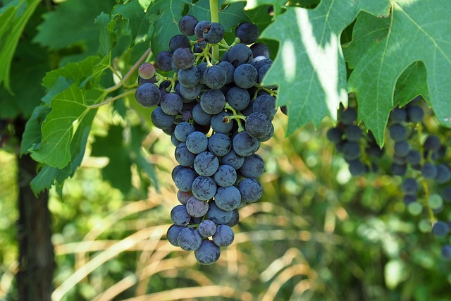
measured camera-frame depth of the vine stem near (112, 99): 0.541 meters
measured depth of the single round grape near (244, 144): 0.467 meters
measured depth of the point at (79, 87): 0.531 meters
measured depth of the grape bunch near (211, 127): 0.486 meters
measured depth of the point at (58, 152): 0.520 meters
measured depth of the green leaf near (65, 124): 0.529 meters
